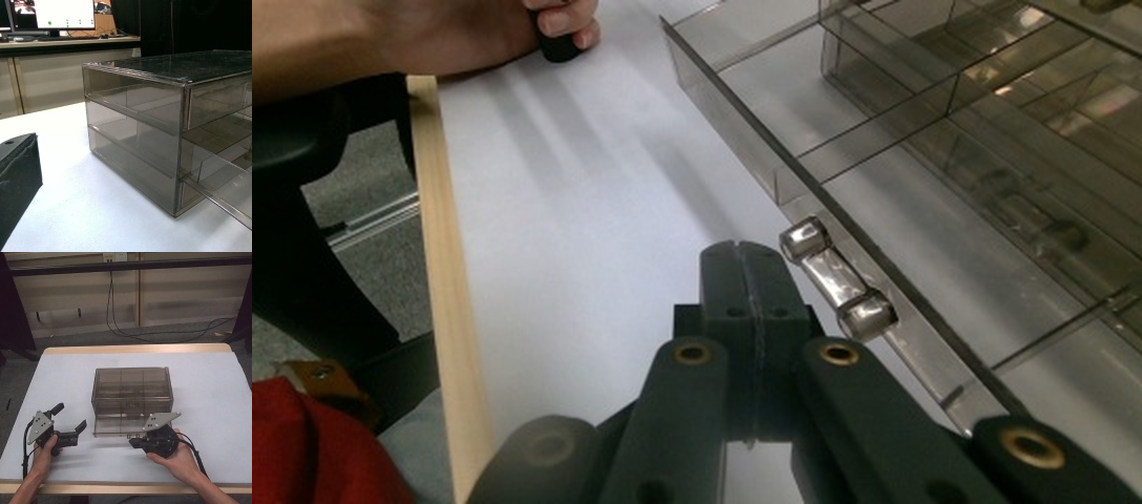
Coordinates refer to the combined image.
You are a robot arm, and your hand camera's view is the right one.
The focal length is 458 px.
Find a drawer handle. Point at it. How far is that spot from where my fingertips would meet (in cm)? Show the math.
Where the fingertips would meet: pixel (732, 278), depth: about 11.2 cm
Drawer handle: pixel (834, 282), depth: about 11.2 cm
Forward = object depth - fingertip depth = 11.2 - 11.2 = 0.0 cm
Right of the fingertips: about 2.5 cm
Down from the fingertips: about 0.1 cm
Straight-line distance = sqrt(forward^2 + right^2 + down^2) = sqrt(0.0^2 + 2.5^2 + 0.1^2) = 2.5 cm
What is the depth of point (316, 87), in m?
0.268
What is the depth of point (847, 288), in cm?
11.0
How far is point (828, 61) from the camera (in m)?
0.217
